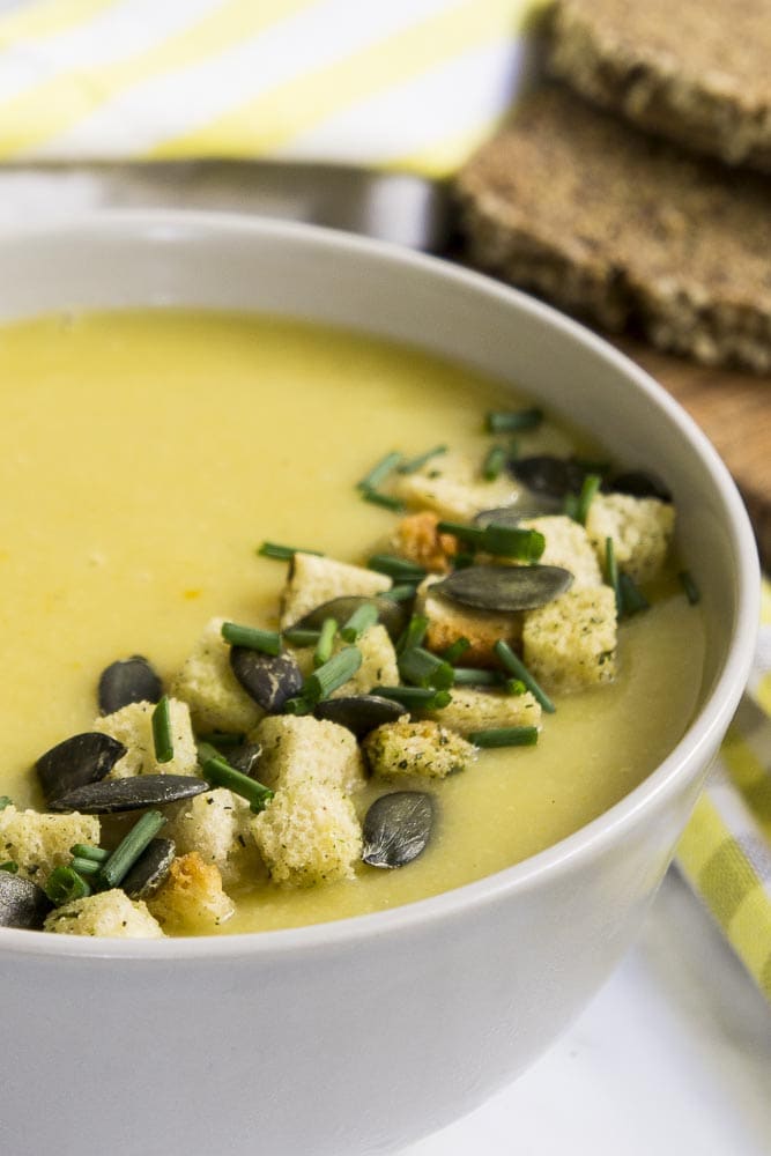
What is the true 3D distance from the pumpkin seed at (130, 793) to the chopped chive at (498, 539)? 2.2 in.
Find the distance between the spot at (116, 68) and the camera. 13.5 in.
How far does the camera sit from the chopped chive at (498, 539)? 10.0 in.
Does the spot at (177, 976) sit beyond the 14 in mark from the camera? No.
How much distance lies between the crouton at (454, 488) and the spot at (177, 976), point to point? 3.5 in.
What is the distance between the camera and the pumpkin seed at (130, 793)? 8.8 in.
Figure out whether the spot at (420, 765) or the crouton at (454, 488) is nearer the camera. The spot at (420, 765).
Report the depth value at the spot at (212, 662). 9.4 in.
